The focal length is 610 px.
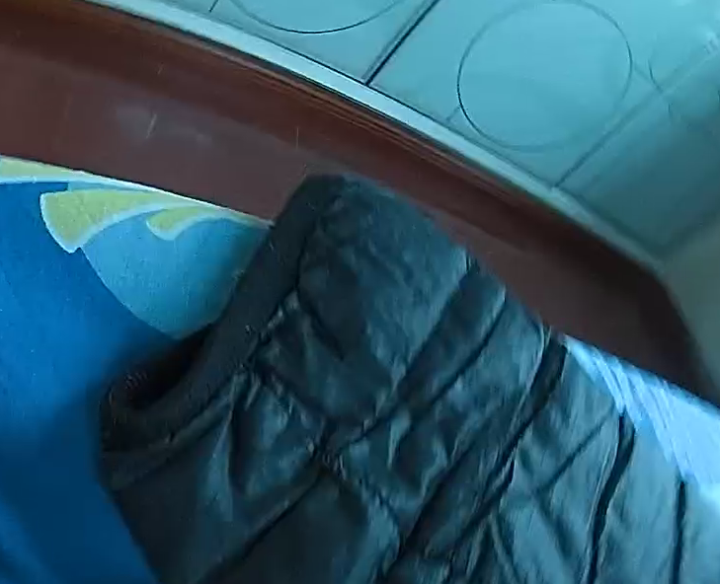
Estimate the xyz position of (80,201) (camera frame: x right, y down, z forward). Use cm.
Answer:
(-8.2, -3.0, 16.3)

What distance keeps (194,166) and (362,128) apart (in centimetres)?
58.2

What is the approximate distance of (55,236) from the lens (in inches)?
5.93

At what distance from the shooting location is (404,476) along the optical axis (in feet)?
0.445

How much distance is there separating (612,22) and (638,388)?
1.523m

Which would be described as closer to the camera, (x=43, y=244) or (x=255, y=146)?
(x=43, y=244)

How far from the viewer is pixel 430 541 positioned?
0.130 meters

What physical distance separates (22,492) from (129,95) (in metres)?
1.405

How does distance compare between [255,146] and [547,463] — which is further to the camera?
[255,146]

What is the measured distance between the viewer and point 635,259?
2012 millimetres

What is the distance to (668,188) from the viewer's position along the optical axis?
189.1cm

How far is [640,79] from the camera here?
1.577 m

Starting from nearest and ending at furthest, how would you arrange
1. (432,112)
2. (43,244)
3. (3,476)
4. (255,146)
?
(3,476), (43,244), (255,146), (432,112)

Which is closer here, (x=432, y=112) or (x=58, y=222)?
(x=58, y=222)

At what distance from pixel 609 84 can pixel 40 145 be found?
4.753 ft

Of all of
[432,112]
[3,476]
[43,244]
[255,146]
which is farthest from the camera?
[432,112]

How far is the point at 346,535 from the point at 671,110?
6.272 feet

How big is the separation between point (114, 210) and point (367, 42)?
1.465 m

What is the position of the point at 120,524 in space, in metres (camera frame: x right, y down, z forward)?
(-0.052, 0.043, 0.112)

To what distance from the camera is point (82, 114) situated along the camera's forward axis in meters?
1.197

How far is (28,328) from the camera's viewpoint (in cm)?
13.0

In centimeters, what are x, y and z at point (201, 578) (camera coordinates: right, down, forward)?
(-3.3, 5.2, 10.4)

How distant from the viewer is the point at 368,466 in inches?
5.23
